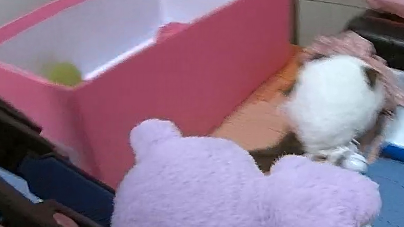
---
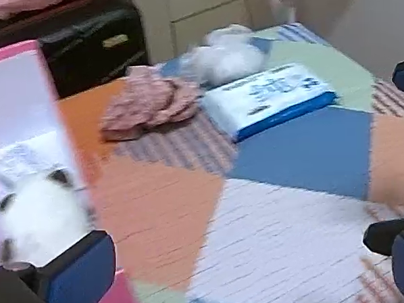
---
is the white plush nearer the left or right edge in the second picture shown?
left
